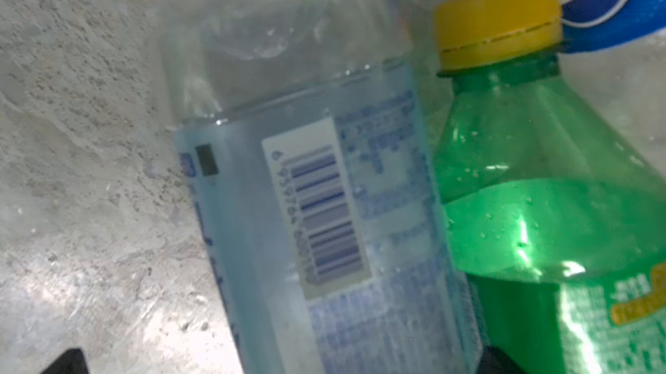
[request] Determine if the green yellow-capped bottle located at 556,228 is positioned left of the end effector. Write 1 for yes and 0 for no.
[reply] 0
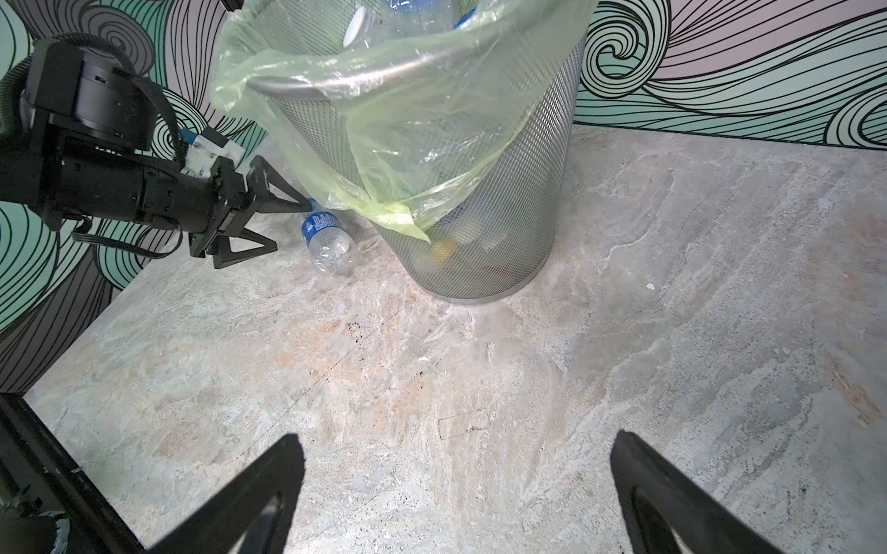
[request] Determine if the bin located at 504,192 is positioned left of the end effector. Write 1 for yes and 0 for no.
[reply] 0
